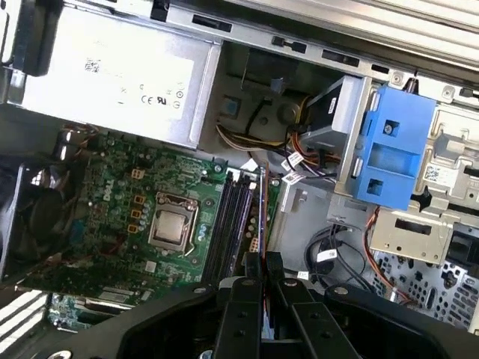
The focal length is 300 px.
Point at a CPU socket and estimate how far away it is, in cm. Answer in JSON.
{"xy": [174, 221], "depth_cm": 35.9}
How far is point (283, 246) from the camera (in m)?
0.388
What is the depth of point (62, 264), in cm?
34.8
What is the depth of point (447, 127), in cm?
22.0
